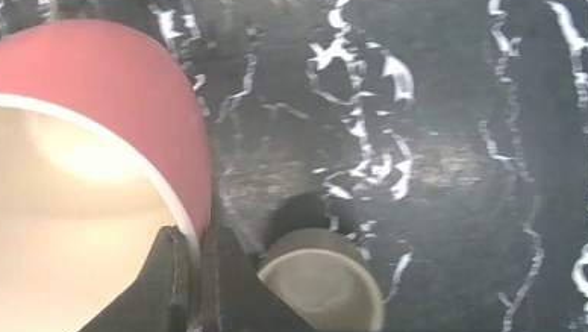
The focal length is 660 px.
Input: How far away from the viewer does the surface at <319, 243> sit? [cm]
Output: Approximately 33.7 centimetres.
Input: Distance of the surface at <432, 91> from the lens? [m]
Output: Depth: 0.360 metres.
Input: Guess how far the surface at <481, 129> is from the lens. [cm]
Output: 36.4 centimetres.
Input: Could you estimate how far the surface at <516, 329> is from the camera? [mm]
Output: 391 millimetres or so.
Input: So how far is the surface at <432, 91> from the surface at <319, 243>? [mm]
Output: Best guess: 102 millimetres.
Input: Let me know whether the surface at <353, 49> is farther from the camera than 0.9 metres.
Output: No
